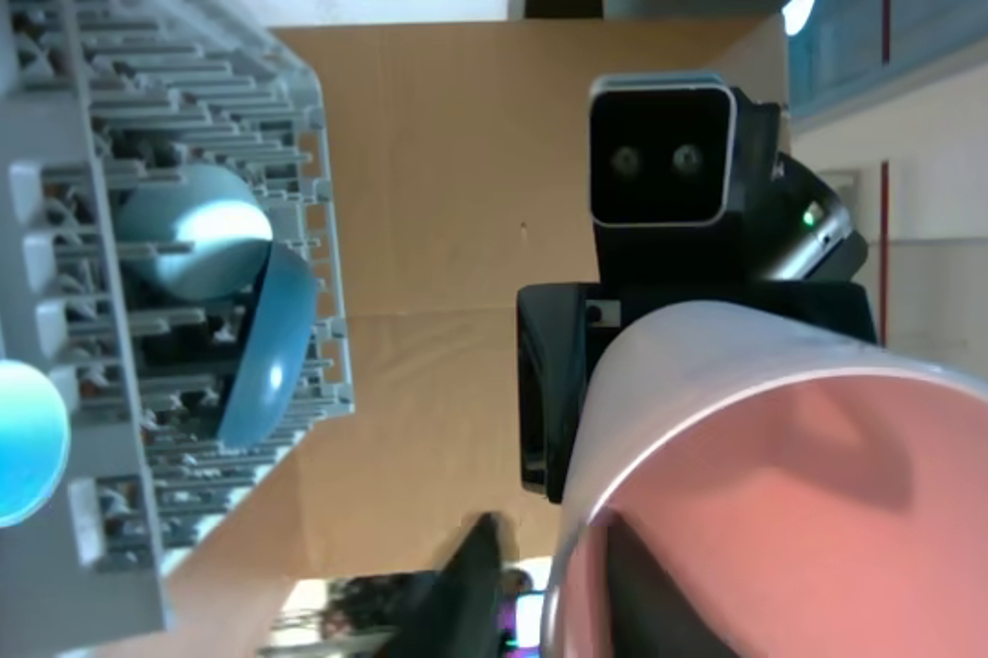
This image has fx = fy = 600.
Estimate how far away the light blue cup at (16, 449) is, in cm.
29.1
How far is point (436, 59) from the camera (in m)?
0.834
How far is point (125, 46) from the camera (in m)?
0.446
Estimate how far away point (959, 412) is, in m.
0.089
